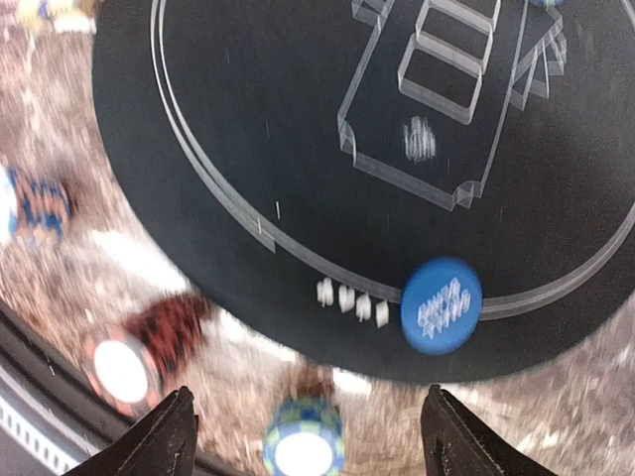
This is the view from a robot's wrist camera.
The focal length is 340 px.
(1) If a robot correctly reported which side of the marble the blue button disc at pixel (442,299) is on, what did it report, left or right?
Solution: left
(2) Suppose the marble gets carried past the blue button disc to its far side. Would it go left or right across the image?
Solution: left
